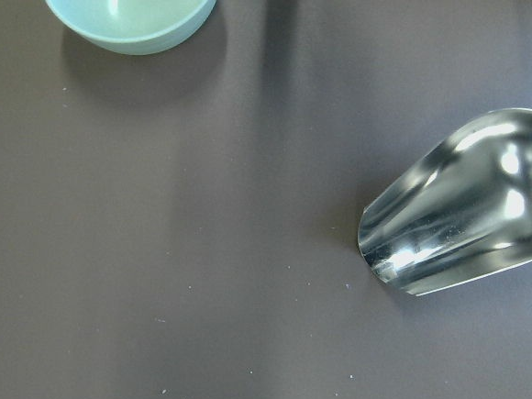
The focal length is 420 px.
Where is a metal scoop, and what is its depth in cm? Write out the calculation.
Pixel: (449, 225)
Endpoints: (435, 148), (477, 278)
Apparent size = √((477 - 435)² + (278 - 148)²) = 137 px
Real size ≈ 9.3 cm
Distance = focal length × real size / apparent size = 420 × 9.3 / 137 = 28.5 cm
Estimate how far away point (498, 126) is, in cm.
28.1
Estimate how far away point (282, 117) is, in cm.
32.2
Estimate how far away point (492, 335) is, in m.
0.293
